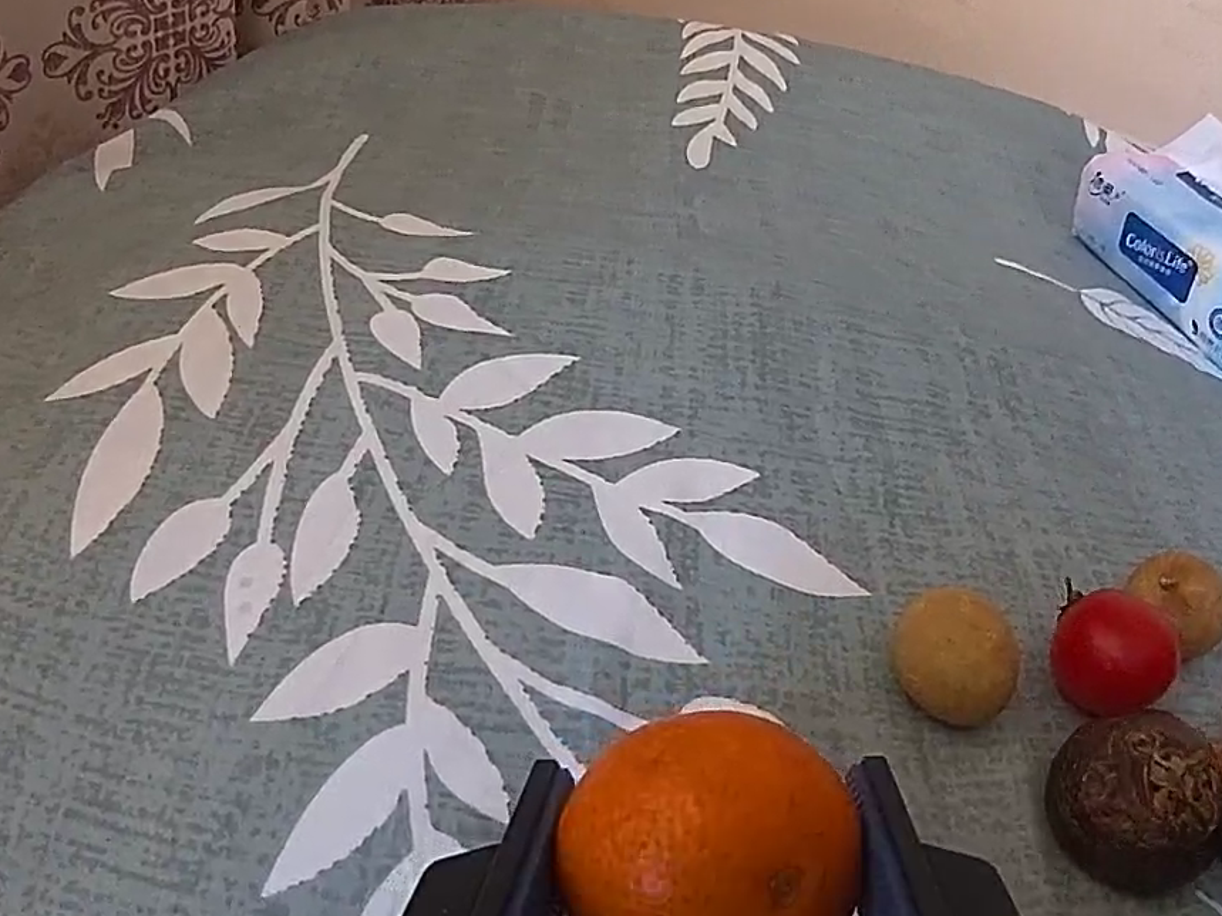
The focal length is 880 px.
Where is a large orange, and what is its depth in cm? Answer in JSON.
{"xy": [706, 862], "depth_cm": 9.4}
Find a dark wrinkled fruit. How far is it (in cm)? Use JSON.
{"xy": [1133, 798], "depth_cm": 14.6}
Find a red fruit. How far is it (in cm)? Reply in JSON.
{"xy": [1110, 643], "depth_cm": 16.9}
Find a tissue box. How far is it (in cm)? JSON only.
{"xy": [1197, 259], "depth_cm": 30.5}
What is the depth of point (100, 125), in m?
0.344
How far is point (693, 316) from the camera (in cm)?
25.5
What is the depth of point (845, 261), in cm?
29.9
